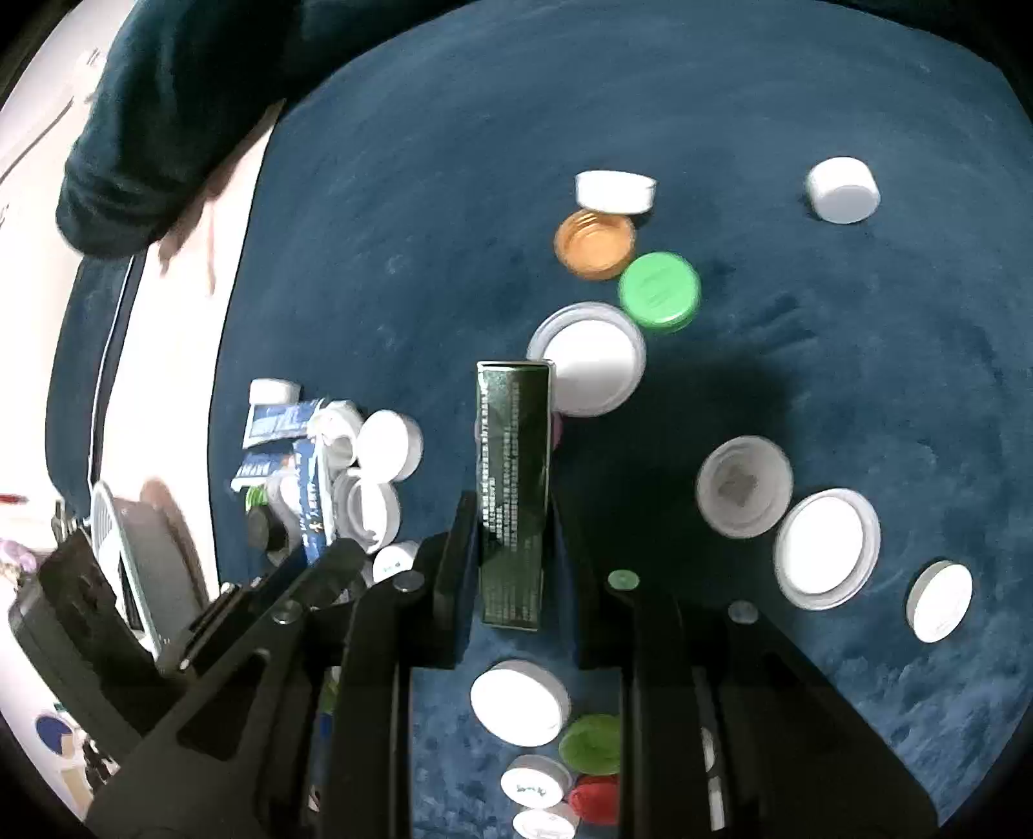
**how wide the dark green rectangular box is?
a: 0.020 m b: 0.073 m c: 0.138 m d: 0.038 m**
a

